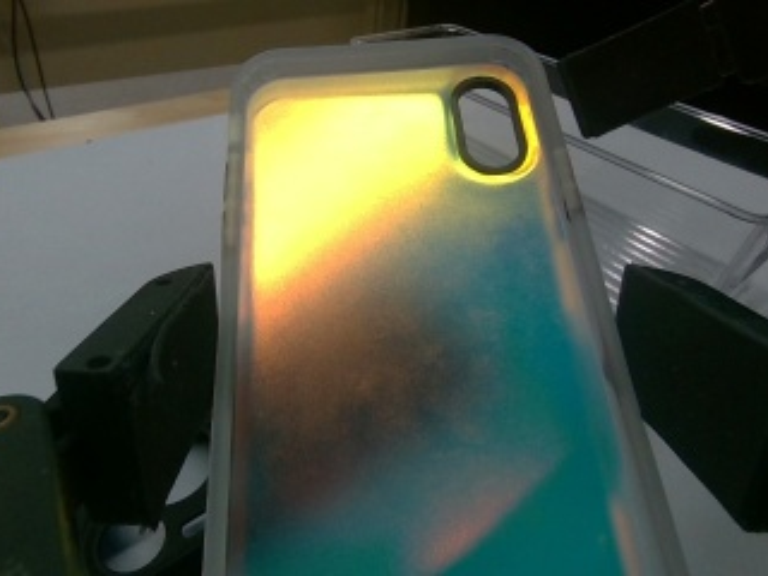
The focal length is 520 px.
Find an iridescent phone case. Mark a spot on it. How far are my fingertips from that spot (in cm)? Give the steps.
Where the fingertips would meet: pixel (409, 297), depth ≈ 11.2 cm
Iridescent phone case: pixel (430, 447), depth ≈ 8.1 cm
Forward = object depth - fingertip depth = 8.1 - 11.2 = -3.1 cm
Right of the fingertips ≈ 0.1 cm
Down from the fingertips ≈ 2.3 cm
Total distance = √(forward² + right² + down²) = √((-3.1)² + 0.1² + 2.3²) = 3.9 cm
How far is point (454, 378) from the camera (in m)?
0.09
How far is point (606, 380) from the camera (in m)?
0.08
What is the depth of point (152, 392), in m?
0.07
